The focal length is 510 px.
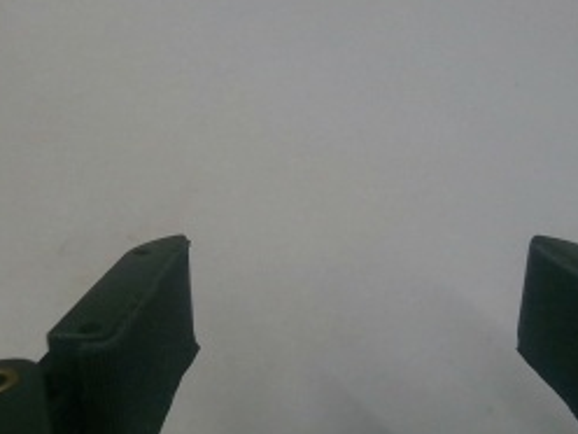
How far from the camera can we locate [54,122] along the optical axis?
8.82 inches

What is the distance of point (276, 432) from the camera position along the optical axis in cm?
12.7

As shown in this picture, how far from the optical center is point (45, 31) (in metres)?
0.285

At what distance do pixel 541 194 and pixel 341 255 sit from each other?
3.20 inches

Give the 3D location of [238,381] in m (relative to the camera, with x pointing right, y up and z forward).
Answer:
(-0.014, -0.045, 0.137)

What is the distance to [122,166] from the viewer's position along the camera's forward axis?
0.202 m

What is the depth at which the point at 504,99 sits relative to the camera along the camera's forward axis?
23.0cm

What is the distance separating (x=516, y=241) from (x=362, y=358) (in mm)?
71

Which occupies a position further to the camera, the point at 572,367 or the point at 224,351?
the point at 224,351

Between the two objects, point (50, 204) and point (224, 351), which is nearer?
point (224, 351)

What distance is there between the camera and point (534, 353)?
0.306 ft

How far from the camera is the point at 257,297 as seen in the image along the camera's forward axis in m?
0.156

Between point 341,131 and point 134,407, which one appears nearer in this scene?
point 134,407

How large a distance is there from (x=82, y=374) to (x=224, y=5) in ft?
0.920

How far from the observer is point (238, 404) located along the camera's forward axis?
13.2cm

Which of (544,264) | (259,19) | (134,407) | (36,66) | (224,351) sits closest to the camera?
(134,407)

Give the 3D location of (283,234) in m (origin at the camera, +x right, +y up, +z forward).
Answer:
(-0.002, -0.006, 0.175)

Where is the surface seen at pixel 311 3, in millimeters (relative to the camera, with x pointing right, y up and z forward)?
(13, 126, 303)

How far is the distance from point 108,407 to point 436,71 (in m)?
0.228

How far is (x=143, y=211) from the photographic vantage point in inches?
7.26

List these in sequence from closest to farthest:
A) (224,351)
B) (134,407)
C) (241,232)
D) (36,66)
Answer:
1. (134,407)
2. (224,351)
3. (241,232)
4. (36,66)

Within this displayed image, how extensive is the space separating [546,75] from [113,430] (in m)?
0.251

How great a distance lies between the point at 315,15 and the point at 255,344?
21.4 cm
